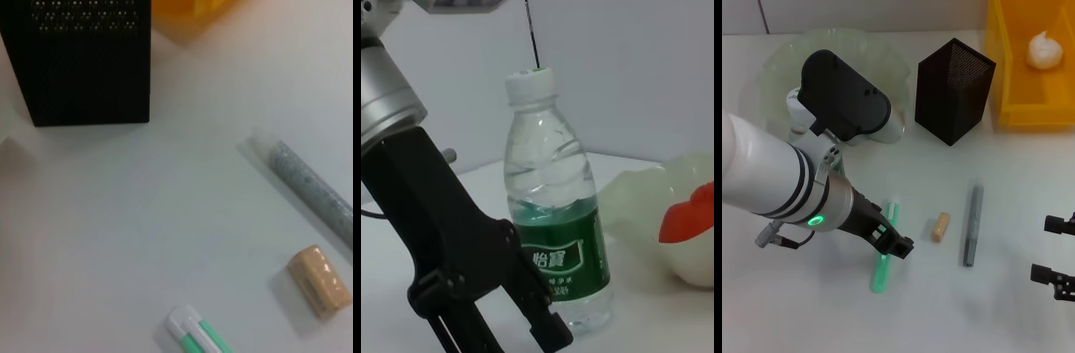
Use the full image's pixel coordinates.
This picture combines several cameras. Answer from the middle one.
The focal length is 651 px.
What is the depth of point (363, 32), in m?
0.338
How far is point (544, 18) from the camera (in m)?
0.955
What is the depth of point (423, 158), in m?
0.337
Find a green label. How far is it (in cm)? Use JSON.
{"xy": [554, 227], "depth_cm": 41.8}
